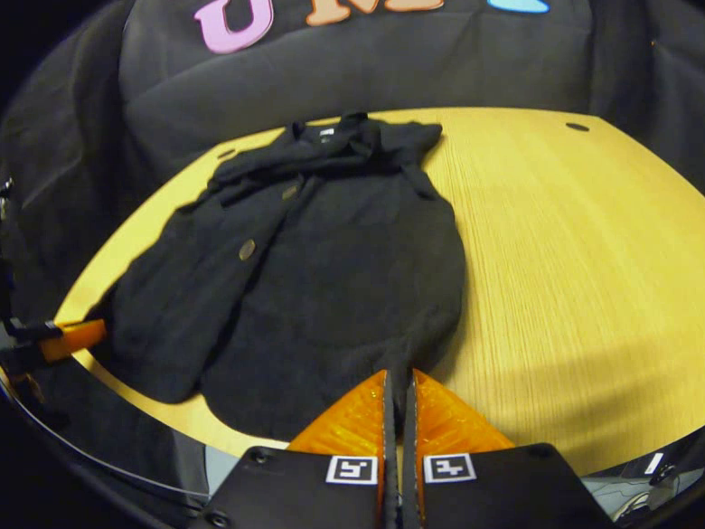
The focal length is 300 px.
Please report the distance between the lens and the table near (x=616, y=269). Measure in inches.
7.5 inches.
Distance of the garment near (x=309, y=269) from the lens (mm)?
259 millimeters.
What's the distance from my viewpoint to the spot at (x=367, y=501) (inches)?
1.9 inches.
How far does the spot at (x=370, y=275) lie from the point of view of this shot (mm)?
239 millimeters.
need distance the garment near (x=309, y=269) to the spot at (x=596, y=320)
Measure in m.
0.240 meters.
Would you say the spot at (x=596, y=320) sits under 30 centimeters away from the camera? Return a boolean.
True
